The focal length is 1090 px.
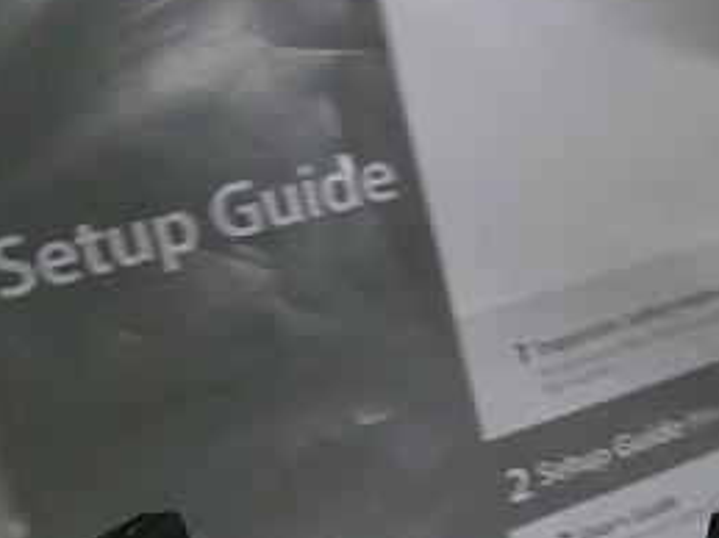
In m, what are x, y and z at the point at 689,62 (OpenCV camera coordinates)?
(0.067, -0.042, 0.221)

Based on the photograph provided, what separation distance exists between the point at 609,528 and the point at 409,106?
0.094 meters

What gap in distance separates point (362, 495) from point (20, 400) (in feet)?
0.203

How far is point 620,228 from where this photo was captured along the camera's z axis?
0.717 ft

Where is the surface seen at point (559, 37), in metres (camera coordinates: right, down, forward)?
(0.039, -0.045, 0.216)

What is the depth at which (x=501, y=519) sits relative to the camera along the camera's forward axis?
209 millimetres

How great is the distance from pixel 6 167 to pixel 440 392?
0.084 metres

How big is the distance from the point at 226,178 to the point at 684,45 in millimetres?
96

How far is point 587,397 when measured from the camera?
0.708 feet

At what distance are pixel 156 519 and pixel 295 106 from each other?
0.290ft

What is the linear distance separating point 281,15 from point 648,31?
7.3cm

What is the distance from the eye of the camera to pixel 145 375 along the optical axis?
0.189 m

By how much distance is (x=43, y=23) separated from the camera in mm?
192

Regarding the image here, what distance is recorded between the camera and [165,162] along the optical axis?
0.197m

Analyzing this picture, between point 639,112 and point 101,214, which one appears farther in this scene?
point 639,112

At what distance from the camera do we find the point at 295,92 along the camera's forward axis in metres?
0.204

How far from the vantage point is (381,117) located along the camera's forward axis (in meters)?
0.208

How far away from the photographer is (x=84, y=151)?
0.192 m

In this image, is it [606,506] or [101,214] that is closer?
[101,214]

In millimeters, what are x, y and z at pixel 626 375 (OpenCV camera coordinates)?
(55, 22, 218)
